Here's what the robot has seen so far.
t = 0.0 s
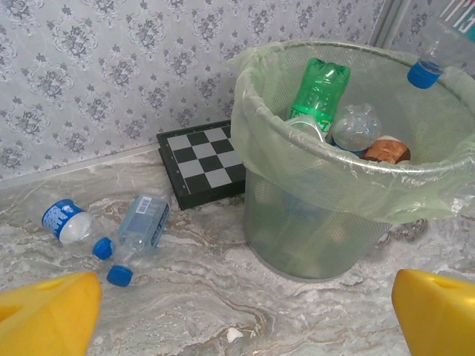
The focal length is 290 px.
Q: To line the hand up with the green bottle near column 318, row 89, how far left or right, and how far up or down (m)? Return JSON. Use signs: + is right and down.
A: {"right_m": 0.092, "down_m": -0.016}
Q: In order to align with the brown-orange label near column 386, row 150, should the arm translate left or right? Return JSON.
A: {"result": "right"}
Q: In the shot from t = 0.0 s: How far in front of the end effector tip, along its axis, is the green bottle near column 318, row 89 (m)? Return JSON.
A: {"result_m": 0.309}
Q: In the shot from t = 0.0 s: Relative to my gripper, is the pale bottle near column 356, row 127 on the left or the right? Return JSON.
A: {"result": "right"}
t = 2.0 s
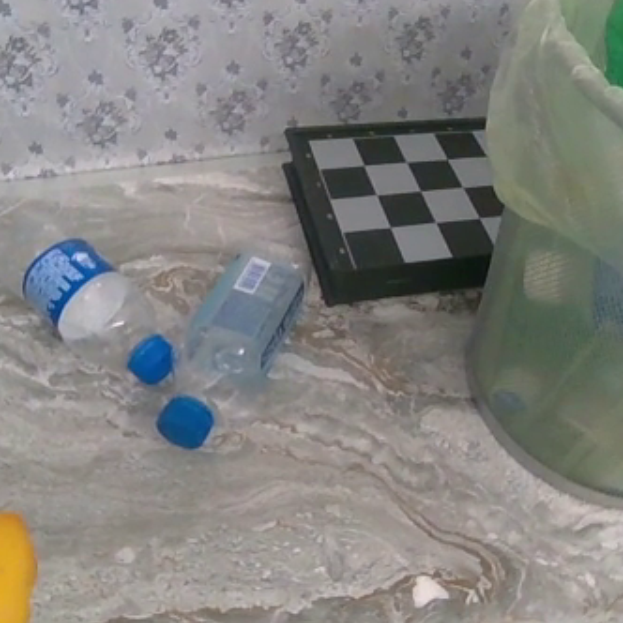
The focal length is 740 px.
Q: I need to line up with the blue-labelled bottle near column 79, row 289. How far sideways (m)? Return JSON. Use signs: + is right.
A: {"right_m": -0.212}
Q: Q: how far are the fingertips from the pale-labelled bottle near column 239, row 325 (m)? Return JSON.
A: {"result_m": 0.406}
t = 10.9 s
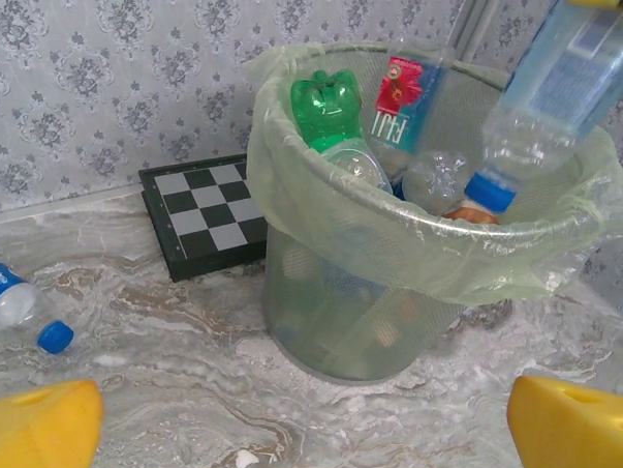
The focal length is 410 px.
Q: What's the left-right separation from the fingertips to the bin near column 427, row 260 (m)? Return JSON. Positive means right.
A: {"right_m": 0.080}
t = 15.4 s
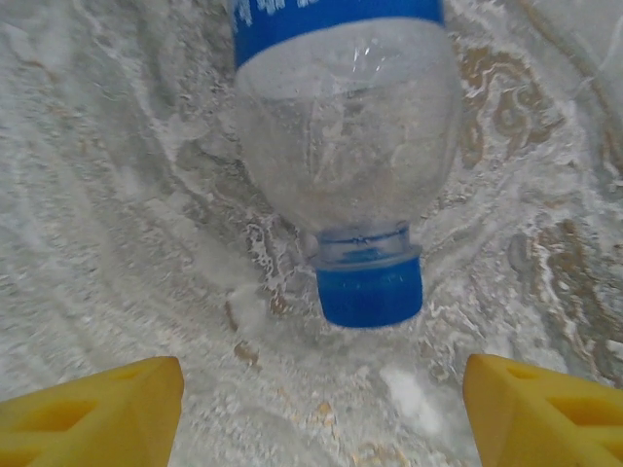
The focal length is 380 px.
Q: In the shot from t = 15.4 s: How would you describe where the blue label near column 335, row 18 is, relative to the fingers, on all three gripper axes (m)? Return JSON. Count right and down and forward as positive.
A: {"right_m": 0.003, "down_m": -0.078, "forward_m": 0.023}
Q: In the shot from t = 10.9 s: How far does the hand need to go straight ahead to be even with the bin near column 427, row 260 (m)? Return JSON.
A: {"result_m": 0.163}
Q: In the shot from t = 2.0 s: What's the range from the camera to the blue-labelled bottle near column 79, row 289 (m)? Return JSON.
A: {"result_m": 0.490}
